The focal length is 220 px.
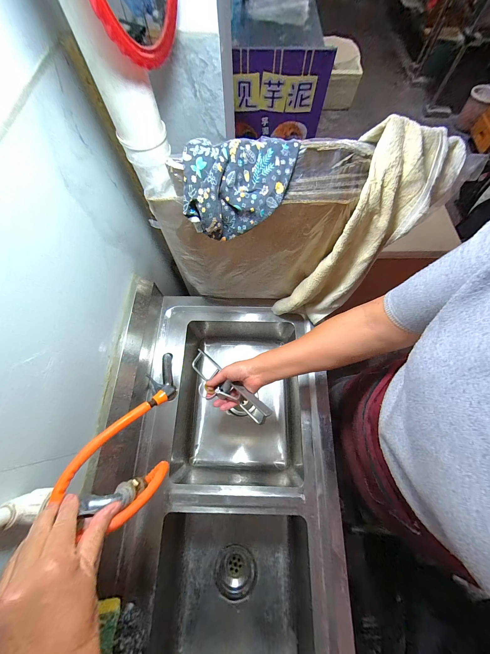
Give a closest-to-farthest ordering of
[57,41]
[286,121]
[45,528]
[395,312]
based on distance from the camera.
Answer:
[45,528] → [395,312] → [57,41] → [286,121]

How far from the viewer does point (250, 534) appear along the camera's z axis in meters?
0.611

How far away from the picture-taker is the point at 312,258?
470 millimetres

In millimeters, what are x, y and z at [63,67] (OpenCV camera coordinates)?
(-283, -404, 349)

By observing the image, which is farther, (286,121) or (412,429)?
(286,121)

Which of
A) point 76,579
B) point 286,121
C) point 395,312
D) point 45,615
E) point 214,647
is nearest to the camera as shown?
point 45,615

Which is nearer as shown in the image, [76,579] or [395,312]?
[76,579]

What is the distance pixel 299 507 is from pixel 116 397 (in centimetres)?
45.4

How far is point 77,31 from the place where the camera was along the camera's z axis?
26.5cm

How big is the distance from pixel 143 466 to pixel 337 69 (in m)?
2.564

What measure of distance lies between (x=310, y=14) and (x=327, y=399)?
1.697m

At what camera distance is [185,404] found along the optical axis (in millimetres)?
716

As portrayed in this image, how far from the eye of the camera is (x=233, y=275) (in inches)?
20.28

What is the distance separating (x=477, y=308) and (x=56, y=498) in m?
0.493

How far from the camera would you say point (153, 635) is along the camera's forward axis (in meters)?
0.472

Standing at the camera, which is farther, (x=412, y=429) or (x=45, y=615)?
(x=412, y=429)

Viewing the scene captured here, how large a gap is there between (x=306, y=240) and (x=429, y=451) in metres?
0.344

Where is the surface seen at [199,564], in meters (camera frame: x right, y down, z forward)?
(-0.122, 0.633, 0.597)

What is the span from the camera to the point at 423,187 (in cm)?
33.0

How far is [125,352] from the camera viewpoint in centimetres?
50.7

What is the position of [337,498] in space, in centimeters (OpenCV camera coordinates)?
(19.9, 37.0, 48.4)

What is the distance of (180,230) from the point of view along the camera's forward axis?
1.223 feet

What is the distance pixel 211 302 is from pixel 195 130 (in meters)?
0.387
